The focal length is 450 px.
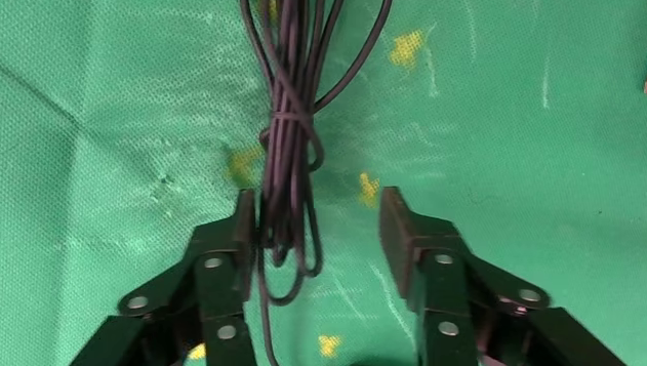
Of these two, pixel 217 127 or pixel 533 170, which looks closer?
pixel 217 127

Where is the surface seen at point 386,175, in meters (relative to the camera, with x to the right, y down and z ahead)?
(0.026, -0.003, 0.191)

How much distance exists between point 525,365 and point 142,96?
0.456 feet

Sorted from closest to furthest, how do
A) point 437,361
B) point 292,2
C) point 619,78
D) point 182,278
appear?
point 437,361 < point 182,278 < point 292,2 < point 619,78

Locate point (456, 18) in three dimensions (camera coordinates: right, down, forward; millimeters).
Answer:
(51, -64, 180)

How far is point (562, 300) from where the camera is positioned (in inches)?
9.73

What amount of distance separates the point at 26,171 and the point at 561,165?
226 millimetres

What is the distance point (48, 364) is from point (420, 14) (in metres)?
0.202

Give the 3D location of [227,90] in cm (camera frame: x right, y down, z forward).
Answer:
(-3.5, -3.3, 16.0)

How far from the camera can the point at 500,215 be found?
0.709 ft

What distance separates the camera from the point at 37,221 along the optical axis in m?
0.153

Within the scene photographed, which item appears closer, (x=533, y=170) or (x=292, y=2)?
(x=292, y=2)

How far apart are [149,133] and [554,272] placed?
0.687 feet

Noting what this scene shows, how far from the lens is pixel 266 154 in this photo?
0.517 ft

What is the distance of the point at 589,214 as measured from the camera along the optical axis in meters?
0.233

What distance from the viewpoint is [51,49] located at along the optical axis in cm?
13.9

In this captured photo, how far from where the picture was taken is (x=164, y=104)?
15.5cm

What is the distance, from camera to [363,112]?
18.0cm

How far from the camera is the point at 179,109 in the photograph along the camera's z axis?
15.7 cm

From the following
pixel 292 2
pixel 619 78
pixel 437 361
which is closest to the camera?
pixel 437 361

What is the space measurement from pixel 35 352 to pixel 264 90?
137 millimetres

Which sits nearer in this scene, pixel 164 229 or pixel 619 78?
pixel 164 229
